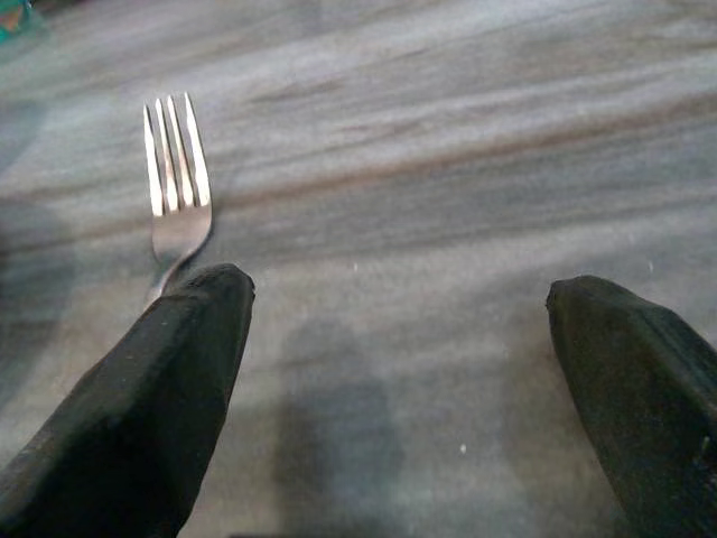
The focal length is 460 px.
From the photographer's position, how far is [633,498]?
0.07 m

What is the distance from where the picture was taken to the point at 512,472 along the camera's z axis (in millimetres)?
89

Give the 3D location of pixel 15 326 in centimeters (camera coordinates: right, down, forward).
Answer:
(-11.2, 2.1, 14.6)

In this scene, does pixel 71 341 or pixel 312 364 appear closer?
pixel 312 364

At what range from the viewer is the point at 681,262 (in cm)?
10.8

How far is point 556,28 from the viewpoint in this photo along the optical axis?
0.611 ft

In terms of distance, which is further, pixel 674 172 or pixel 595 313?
pixel 674 172

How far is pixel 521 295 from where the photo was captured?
0.369ft

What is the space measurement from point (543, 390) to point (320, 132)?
0.12m

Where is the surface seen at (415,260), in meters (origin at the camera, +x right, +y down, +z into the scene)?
(0.016, -0.001, 0.127)

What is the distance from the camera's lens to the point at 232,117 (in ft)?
0.66

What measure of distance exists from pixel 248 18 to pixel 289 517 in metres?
0.28

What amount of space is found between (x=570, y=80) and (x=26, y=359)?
20.3 centimetres

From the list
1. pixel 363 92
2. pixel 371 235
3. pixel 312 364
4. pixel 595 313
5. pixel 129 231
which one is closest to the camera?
pixel 595 313

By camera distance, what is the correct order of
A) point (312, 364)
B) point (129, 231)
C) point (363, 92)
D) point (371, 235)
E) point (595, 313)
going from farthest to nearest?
point (363, 92) > point (129, 231) > point (371, 235) > point (312, 364) > point (595, 313)

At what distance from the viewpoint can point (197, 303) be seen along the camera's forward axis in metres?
0.07

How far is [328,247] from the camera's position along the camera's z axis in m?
0.14

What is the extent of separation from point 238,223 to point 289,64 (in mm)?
109

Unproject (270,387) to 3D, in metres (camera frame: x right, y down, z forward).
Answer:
(-0.022, 0.031, 0.112)

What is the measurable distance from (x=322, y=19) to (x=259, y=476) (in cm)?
23.5

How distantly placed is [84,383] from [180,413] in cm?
1.4

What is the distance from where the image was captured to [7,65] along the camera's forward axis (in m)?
0.33

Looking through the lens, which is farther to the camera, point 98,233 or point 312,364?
point 98,233
